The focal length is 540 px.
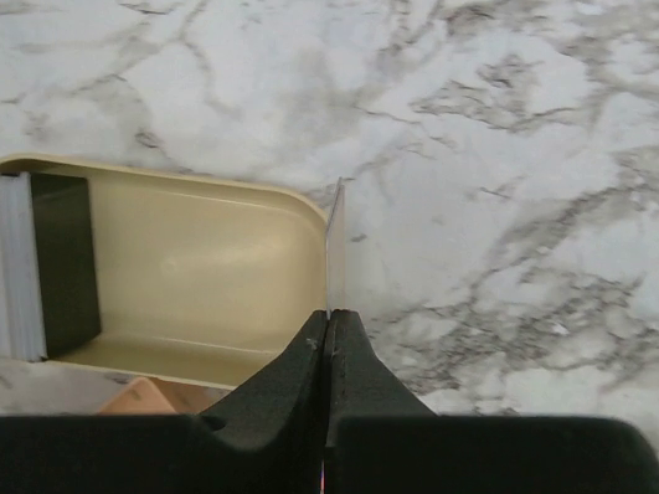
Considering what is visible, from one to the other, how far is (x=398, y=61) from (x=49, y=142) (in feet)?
0.651

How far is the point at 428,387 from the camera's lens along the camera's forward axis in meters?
0.307

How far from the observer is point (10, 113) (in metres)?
0.305

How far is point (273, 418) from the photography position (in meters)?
0.076

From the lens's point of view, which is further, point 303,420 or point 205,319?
point 205,319

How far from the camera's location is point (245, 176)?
30.2 cm

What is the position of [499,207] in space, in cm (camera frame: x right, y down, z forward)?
(9.6, -2.2, 29.8)

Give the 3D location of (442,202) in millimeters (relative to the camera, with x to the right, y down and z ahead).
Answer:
(64, -25, 299)

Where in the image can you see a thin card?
(331,242)

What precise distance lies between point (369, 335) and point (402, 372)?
1.15 inches

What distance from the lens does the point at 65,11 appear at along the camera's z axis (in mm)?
300

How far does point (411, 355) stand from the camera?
1.004ft

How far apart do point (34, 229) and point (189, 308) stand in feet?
0.294

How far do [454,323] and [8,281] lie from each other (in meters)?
0.226

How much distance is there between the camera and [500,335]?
0.303 meters

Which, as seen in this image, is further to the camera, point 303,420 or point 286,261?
point 286,261

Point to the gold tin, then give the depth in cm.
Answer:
(186,267), 30.6 cm

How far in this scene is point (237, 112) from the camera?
30.0 cm
